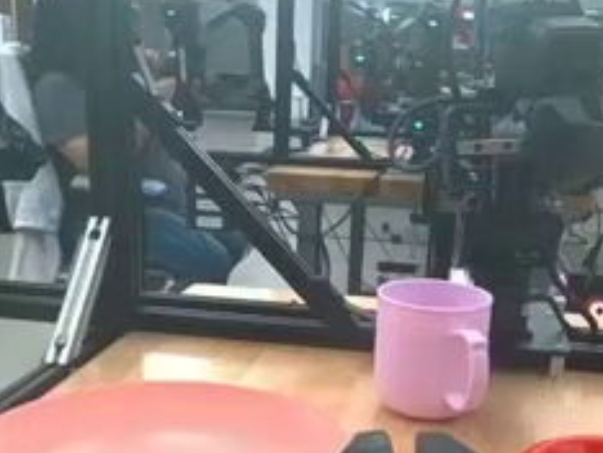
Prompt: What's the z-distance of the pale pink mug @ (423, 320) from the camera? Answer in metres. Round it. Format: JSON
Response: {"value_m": 0.61}

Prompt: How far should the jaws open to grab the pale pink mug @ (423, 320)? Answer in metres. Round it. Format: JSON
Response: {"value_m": 0.08}

